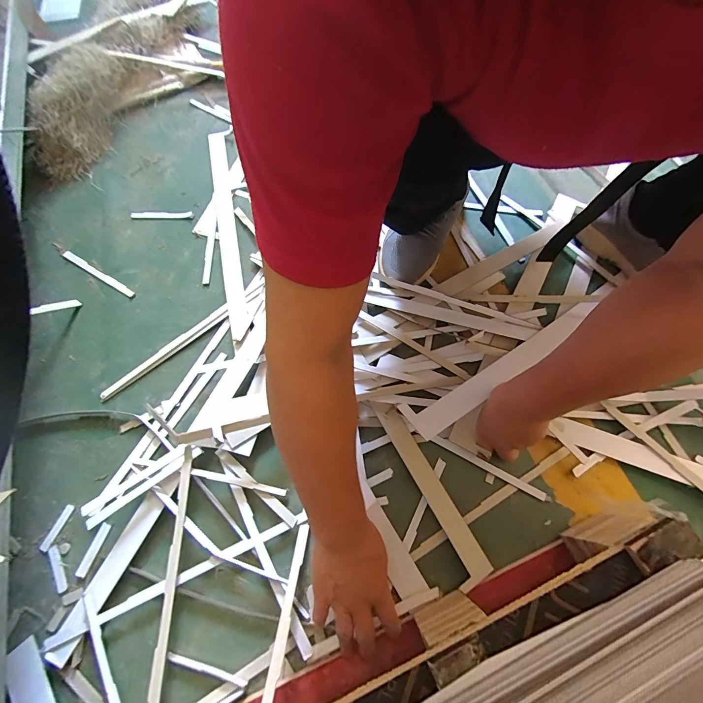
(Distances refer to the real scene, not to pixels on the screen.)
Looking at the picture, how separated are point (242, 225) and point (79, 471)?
0.45m

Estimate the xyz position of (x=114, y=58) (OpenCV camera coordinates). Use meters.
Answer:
(-0.464, -0.574, 0.664)

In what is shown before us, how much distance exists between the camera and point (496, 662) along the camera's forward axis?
0.901ft

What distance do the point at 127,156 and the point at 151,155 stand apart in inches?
1.78

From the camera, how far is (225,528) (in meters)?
0.42

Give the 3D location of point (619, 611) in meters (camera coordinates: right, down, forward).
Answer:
(0.217, 0.211, 0.275)

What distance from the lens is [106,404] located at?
1.613ft

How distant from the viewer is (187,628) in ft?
1.27

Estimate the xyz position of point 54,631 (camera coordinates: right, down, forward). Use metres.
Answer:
(-0.337, 0.318, 0.385)

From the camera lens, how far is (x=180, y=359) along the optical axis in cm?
51.7

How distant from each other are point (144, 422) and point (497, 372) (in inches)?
19.39

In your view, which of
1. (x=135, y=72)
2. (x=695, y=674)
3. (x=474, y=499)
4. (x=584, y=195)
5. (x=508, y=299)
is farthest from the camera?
(x=135, y=72)

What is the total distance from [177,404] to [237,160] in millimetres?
480

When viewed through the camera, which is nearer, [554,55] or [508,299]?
[554,55]

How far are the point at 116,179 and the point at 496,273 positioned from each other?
2.385 ft

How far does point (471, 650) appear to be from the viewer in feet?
0.92

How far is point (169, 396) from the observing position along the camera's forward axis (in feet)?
1.63

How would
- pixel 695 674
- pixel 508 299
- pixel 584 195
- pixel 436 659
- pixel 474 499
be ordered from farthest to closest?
pixel 584 195
pixel 508 299
pixel 474 499
pixel 436 659
pixel 695 674

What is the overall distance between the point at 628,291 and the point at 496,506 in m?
0.30

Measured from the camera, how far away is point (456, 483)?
0.45 metres

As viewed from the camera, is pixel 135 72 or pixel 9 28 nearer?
pixel 9 28

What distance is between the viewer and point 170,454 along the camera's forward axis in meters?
0.43

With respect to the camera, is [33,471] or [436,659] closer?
[436,659]
